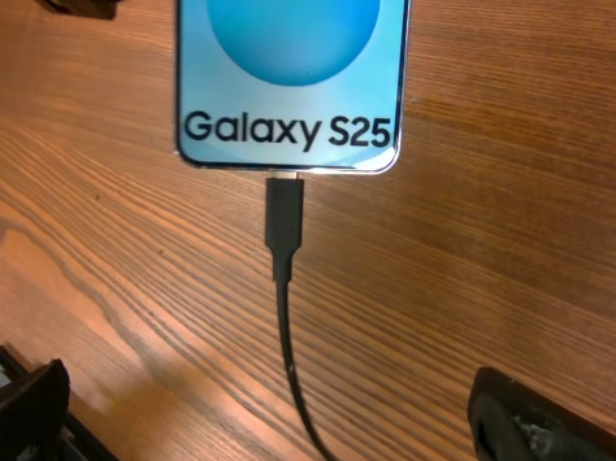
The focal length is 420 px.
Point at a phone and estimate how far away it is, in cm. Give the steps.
Location: (291, 64)
Endpoints: (177, 86), (403, 86)
Apparent size = 403 - 177 = 226 px
True size ≈ 6.6 cm
Distance = focal length · true size / apparent size = 420 · 6.6 / 226 = 12.3 cm
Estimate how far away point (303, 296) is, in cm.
30.4
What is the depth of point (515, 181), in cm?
24.9
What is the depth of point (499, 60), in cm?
26.2
